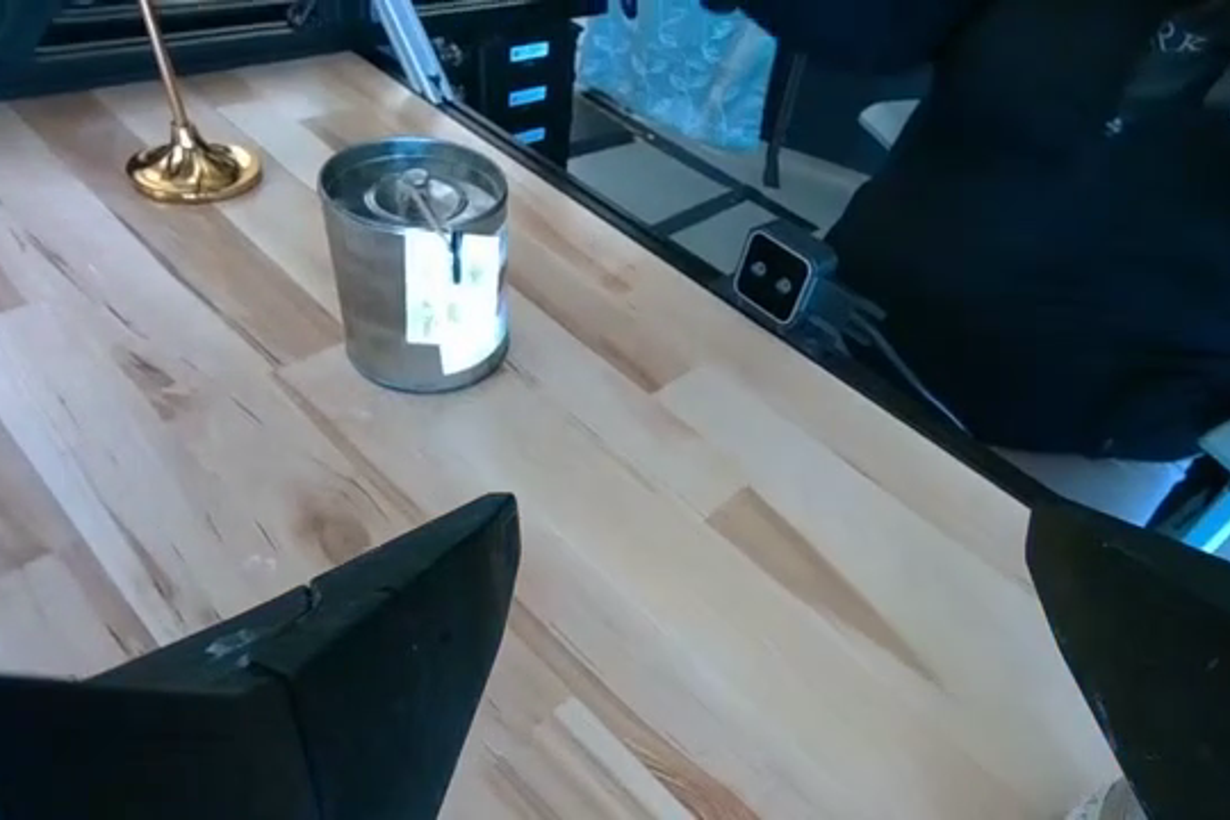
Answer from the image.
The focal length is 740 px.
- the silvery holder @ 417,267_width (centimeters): 7.4
